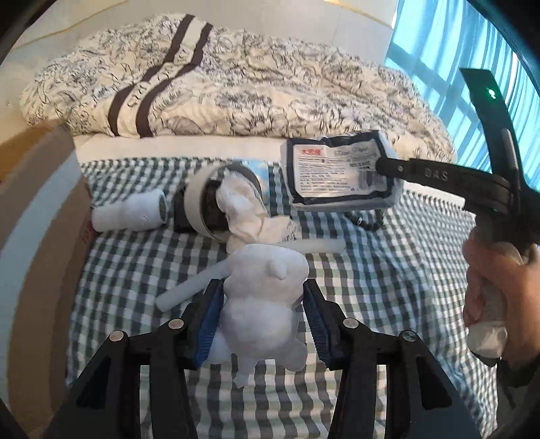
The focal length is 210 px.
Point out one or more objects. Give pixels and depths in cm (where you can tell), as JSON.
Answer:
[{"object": "brown cardboard box", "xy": [40, 236]}, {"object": "long white foam tube", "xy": [189, 290], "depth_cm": 17.5}, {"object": "tape roll", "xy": [203, 203], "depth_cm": 17.8}, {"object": "white bottle", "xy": [131, 213], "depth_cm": 19.5}, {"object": "white plush toy", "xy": [263, 297], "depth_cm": 9.3}]

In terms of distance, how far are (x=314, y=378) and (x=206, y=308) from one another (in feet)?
0.438

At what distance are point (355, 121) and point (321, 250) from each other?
32.9cm

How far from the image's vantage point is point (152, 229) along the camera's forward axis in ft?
0.709

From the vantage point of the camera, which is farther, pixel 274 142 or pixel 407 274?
pixel 274 142

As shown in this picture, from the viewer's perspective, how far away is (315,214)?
27.0cm

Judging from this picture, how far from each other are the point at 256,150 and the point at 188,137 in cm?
14.5

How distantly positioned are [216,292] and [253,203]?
112mm

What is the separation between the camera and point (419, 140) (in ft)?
1.283

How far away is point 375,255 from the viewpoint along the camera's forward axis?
238 millimetres

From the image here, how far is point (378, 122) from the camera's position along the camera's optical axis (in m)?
0.400

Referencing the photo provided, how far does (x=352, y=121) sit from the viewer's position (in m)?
0.372

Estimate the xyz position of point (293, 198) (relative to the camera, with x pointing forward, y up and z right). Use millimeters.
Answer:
(194, 31, 30)

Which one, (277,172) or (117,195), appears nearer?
(117,195)

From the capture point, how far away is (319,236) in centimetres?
24.7

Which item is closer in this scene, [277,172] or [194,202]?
[194,202]

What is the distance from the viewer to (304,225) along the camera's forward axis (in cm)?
25.5

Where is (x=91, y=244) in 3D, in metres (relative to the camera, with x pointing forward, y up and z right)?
(0.190, -0.016, -0.205)
